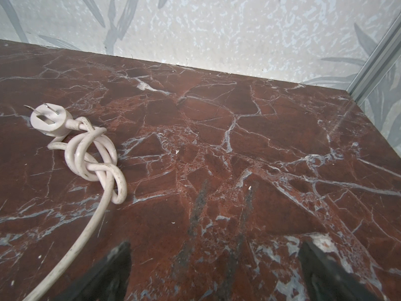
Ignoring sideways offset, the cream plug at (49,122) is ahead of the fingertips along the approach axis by 13.4 cm.
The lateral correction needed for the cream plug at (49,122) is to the left.
